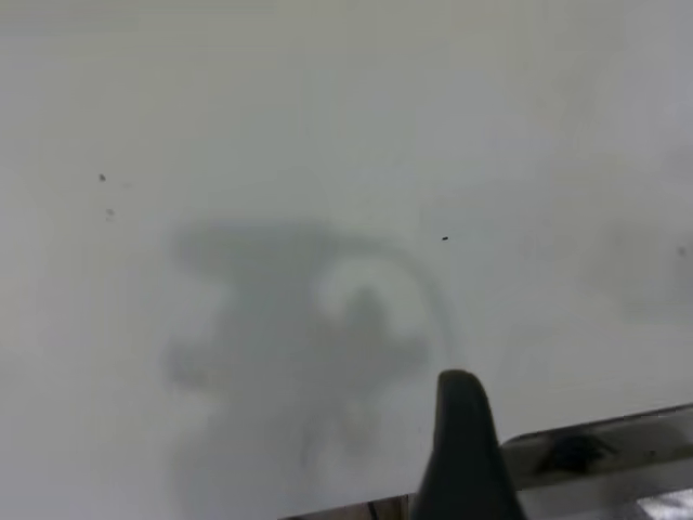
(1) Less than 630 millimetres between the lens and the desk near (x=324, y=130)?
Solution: Yes
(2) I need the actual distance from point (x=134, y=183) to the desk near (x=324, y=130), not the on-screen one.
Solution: 106 millimetres
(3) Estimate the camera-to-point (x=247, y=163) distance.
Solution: 364 millimetres
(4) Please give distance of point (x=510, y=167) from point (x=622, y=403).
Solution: 163 millimetres
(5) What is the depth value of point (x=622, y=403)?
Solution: 413 millimetres
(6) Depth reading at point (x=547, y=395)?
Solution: 403 millimetres
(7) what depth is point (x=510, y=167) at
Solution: 382 millimetres
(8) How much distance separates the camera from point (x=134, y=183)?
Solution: 359 millimetres
